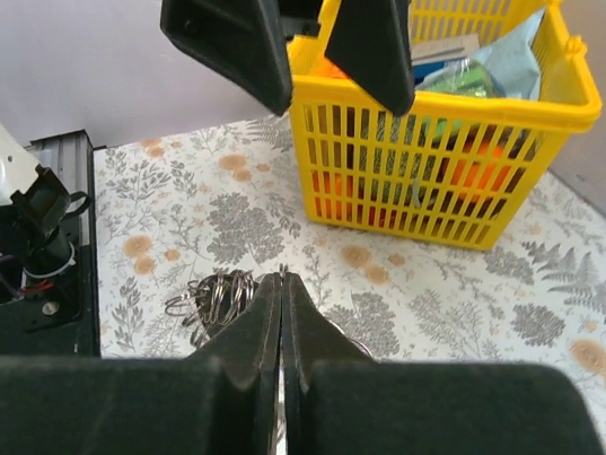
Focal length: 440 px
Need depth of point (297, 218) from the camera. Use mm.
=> Roughly 652 mm
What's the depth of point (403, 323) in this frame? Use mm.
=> Roughly 530 mm
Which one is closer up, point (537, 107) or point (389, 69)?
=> Point (389, 69)
